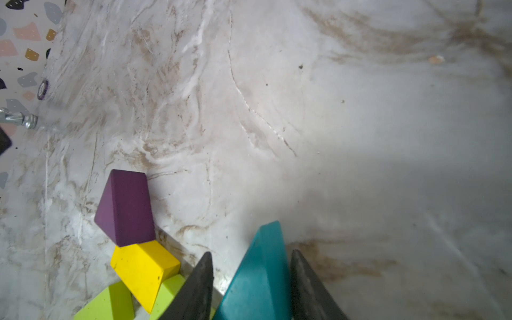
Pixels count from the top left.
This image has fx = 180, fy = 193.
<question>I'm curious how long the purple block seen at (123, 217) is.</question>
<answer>Lengthwise, the purple block seen at (123, 217) comes in at around 56 mm.</answer>
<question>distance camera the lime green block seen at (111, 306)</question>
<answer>Looking through the camera, the lime green block seen at (111, 306) is about 138 mm away.</answer>
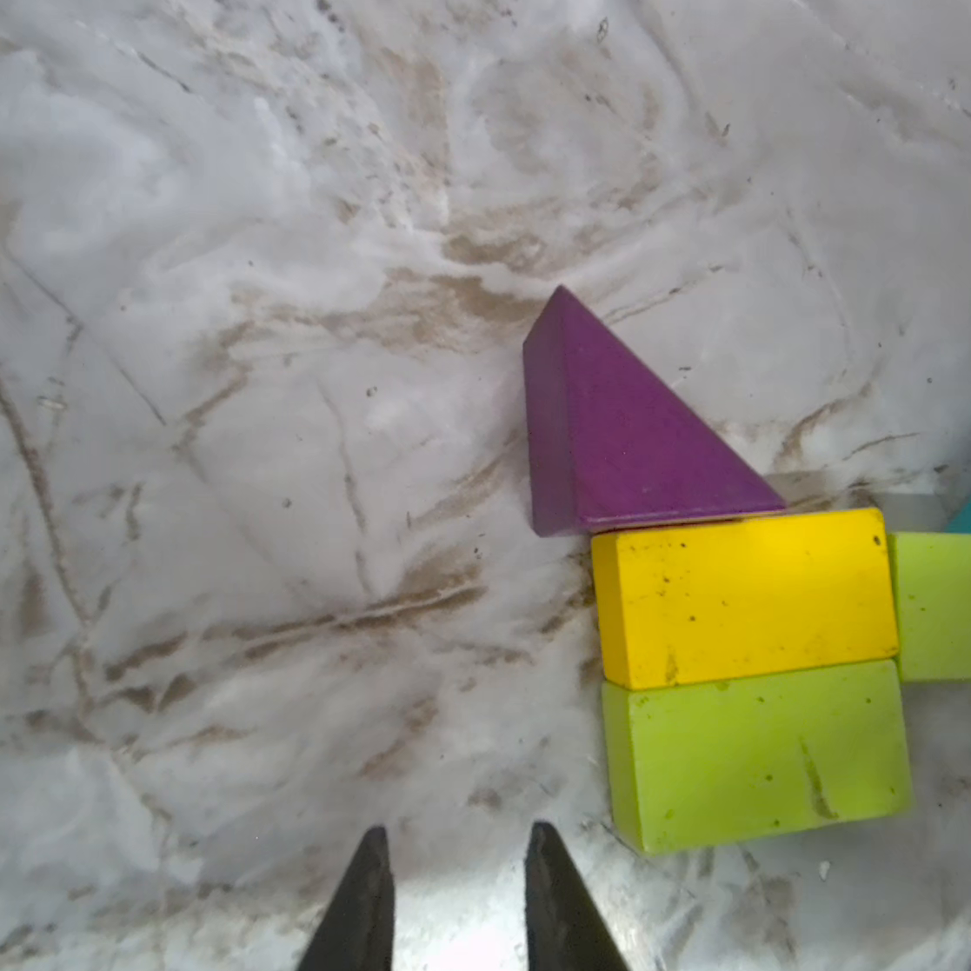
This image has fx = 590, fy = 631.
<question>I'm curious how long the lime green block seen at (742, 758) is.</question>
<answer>Lengthwise, the lime green block seen at (742, 758) comes in at around 62 mm.</answer>
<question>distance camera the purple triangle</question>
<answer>Looking through the camera, the purple triangle is about 103 mm away.</answer>
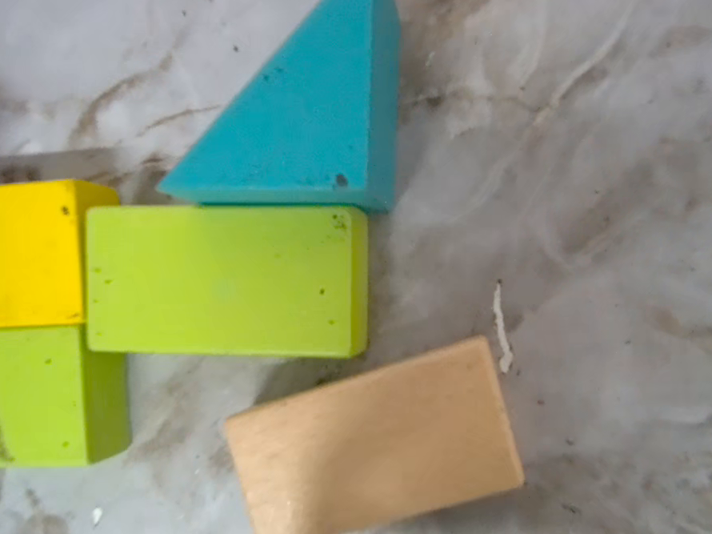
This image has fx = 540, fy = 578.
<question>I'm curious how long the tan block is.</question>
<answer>Lengthwise, the tan block comes in at around 58 mm.</answer>
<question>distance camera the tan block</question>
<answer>Looking through the camera, the tan block is about 112 mm away.</answer>
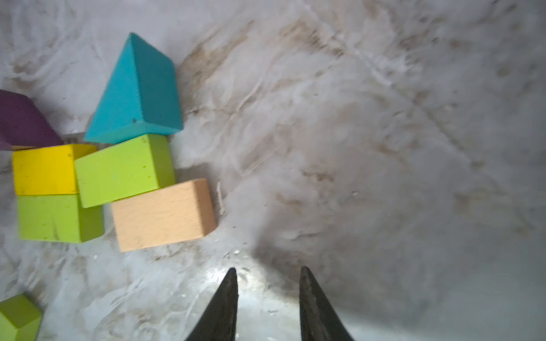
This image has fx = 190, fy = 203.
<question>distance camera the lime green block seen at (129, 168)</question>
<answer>Looking through the camera, the lime green block seen at (129, 168) is about 110 mm away.</answer>
